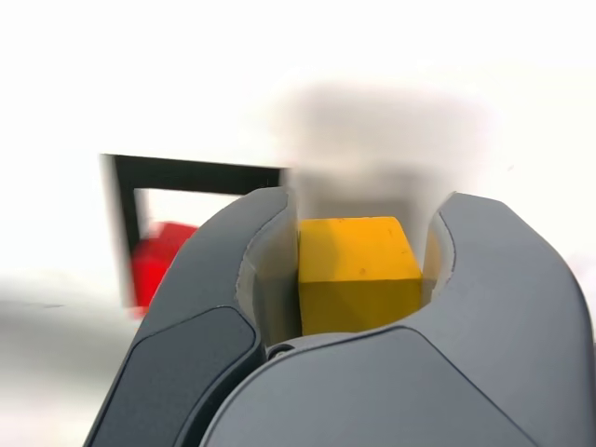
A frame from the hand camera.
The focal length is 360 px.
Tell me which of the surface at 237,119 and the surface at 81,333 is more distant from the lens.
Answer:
The surface at 81,333
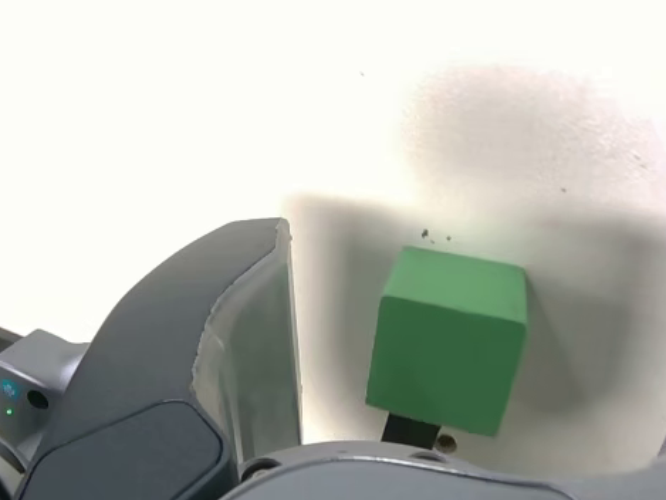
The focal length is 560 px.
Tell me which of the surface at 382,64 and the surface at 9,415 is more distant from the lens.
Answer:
The surface at 9,415
